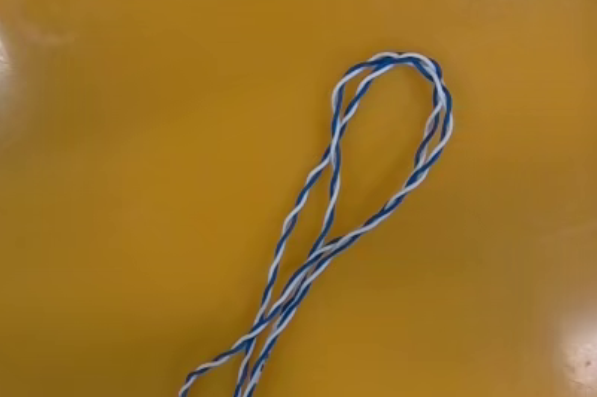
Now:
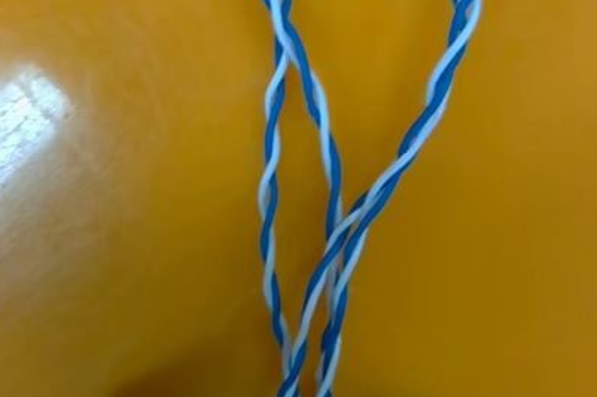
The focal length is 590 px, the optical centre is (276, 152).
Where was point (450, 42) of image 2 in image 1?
[406, 185]
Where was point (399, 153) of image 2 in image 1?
[364, 224]
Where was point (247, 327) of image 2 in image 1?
[247, 288]
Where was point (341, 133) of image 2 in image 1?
[341, 204]
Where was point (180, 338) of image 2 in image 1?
[207, 282]
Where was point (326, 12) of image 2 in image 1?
[355, 146]
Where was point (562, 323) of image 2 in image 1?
[406, 336]
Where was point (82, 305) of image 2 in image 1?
[160, 246]
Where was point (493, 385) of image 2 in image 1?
[361, 359]
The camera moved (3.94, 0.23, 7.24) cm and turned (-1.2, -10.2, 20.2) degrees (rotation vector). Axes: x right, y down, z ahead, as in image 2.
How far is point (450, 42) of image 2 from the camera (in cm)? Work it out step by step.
Same point in image 1: (406, 185)
Lens distortion: small
Without the rotation = (406, 185) rotated by (1.2, 10.2, -20.2) degrees = (521, 106)
Parallax in x = 521 − 450 = 71 px
Pixels from centre = 521 − 276 = 245 px
Depth = (focal length × move right − pixels from centre × move ahead) / parallax = (590 × 3.94 − 245 × 7.24) / 71 = (2324.6 − 1773.8) / 71 = 550.8 / 71 = 7.8 cm
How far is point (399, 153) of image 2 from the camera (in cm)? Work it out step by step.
Same point in image 1: (364, 224)
Lens distortion: small
Without the rotation = (364, 224) rotated by (1.2, 10.2, -20.2) degrees = (492, 160)
Parallax in x = 492 − 399 = 93 px
Pixels from centre = 492 − 276 = 216 px
Depth = (focal length × move right − pixels from centre × move ahead) / parallax = (590 × 3.94 − 216 × 7.24) / 93 = (2324.6 − 1563.84) / 93 = 760.76 / 93 = 8.2 cm
